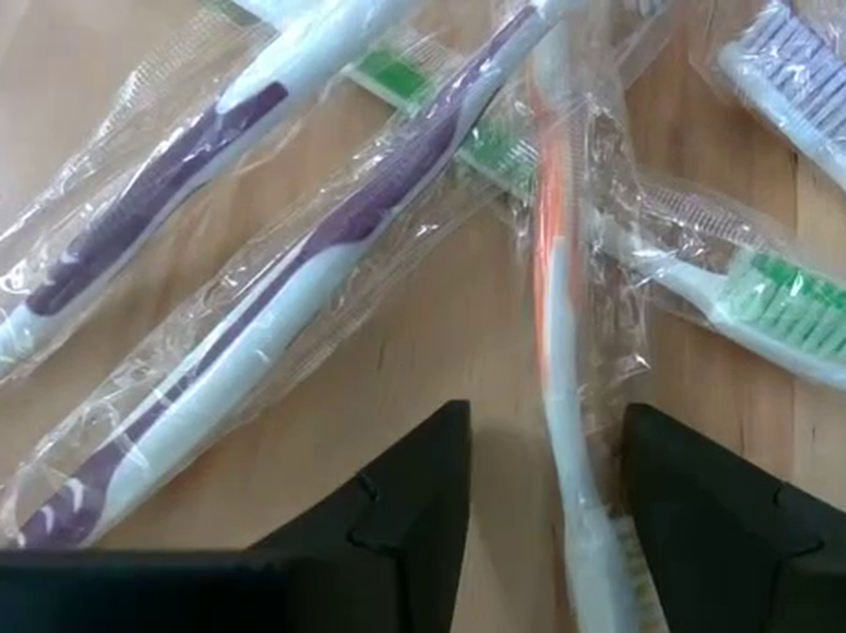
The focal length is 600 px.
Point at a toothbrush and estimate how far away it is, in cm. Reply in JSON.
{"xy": [218, 375], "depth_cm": 10.5}
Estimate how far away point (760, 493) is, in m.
0.071
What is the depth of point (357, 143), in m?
0.125
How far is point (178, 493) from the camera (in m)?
0.105
